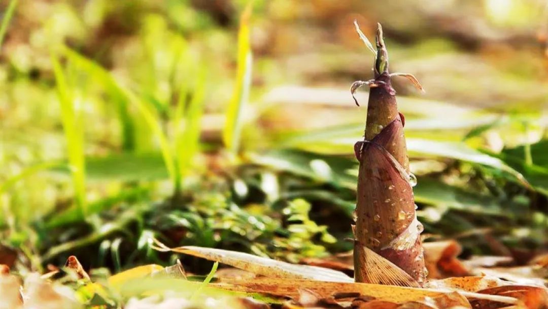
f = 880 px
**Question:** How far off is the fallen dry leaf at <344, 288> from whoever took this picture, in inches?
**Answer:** That's 19.5 inches.

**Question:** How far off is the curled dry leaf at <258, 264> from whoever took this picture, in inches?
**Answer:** That's 20.8 inches.

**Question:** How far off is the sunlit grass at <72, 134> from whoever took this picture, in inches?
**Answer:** That's 26.8 inches.

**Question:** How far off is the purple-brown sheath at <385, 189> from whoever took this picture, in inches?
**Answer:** That's 19.3 inches.

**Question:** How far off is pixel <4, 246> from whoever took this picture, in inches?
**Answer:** That's 24.9 inches.

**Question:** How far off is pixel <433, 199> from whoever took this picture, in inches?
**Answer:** That's 26.2 inches.

